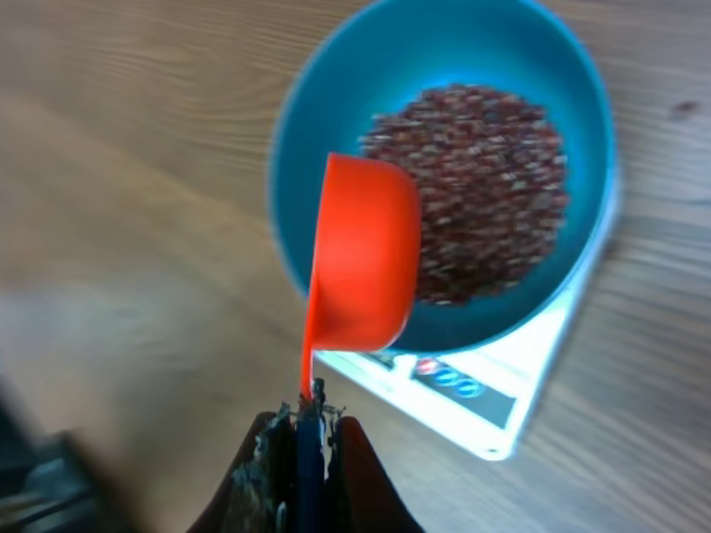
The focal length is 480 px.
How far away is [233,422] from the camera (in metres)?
0.428

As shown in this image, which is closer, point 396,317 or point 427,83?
point 396,317

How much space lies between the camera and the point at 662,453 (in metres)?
0.258

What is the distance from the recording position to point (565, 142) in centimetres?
23.9

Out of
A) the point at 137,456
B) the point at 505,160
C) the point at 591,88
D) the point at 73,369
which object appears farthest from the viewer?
the point at 73,369

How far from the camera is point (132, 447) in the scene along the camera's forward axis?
51.6cm

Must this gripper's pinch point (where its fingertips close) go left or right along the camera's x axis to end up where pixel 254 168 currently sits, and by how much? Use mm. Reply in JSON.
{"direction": "left", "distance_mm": 82}

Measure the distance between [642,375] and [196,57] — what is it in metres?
0.442

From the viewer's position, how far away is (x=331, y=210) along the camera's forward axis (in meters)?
0.130

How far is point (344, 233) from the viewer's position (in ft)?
0.422

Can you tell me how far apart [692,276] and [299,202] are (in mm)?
207

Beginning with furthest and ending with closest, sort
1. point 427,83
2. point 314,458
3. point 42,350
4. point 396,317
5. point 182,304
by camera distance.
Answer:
point 42,350
point 182,304
point 427,83
point 396,317
point 314,458

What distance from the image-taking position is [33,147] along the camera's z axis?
63.8 cm

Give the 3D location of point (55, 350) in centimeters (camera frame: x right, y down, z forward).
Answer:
(-39.7, 11.1, 60.8)

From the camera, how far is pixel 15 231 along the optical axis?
67.0 cm

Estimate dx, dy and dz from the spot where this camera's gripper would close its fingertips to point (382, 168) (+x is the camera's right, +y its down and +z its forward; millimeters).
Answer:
(15, -64, 52)

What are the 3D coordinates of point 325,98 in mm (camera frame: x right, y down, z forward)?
(-17, -93, 264)

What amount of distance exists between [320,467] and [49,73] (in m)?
0.730

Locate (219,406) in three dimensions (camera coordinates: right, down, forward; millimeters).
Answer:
(-126, 130, 438)

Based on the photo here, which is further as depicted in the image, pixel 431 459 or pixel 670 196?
pixel 431 459

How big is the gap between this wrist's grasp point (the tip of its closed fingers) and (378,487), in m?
0.031

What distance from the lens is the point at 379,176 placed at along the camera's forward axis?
0.141 meters

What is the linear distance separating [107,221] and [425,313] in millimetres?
430

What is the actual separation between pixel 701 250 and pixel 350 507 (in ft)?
0.844

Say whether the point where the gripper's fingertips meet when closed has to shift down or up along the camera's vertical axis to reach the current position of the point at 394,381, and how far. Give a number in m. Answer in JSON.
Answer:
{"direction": "down", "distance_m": 0.042}

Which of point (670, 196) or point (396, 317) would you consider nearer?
point (396, 317)
